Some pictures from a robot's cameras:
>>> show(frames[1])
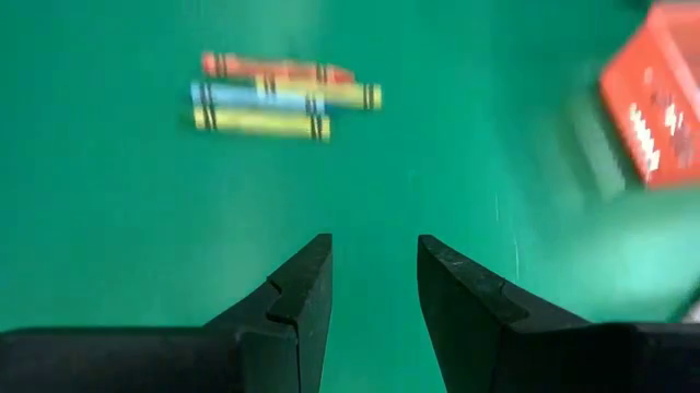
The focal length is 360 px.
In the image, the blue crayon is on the left.
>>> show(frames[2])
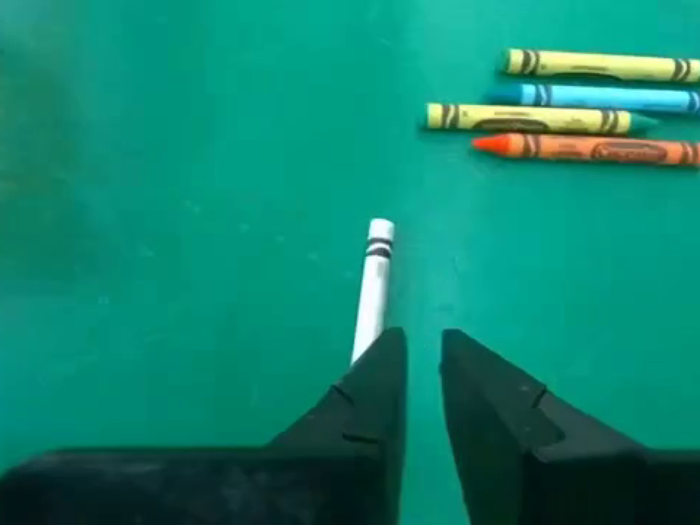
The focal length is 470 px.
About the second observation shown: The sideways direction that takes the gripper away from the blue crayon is left.
